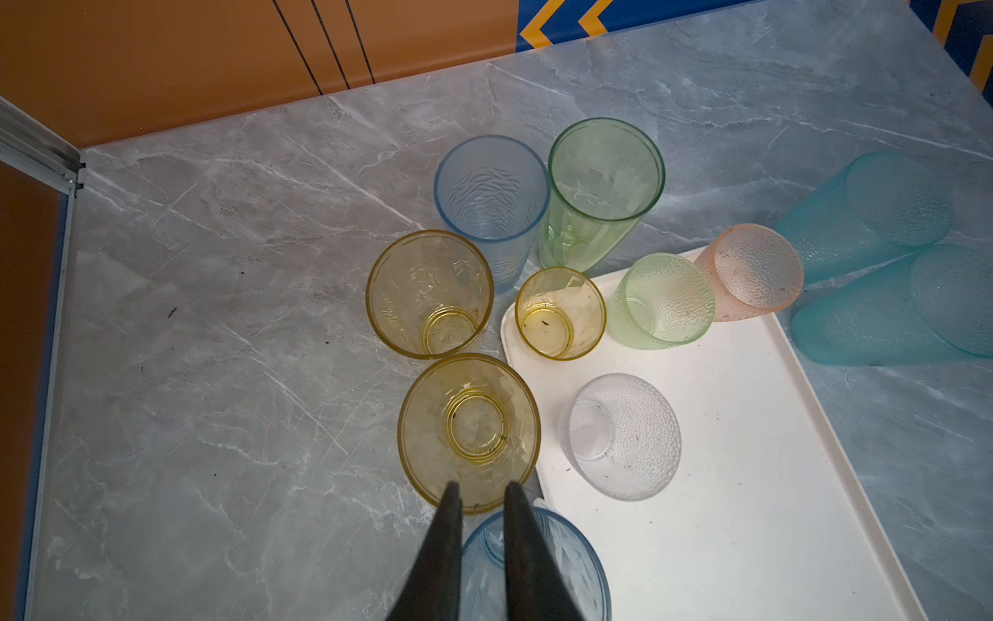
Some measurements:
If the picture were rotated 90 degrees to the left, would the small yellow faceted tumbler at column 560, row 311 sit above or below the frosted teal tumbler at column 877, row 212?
below
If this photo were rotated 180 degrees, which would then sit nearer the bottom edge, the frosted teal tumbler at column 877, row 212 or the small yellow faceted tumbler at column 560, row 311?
the frosted teal tumbler
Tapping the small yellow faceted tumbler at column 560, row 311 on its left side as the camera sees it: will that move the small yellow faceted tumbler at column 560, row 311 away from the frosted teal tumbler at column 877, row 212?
no
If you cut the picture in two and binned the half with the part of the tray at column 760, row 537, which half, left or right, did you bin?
right
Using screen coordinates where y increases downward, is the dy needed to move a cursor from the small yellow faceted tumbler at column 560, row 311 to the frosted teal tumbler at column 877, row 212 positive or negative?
negative
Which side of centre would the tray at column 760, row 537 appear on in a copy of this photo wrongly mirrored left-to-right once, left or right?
left
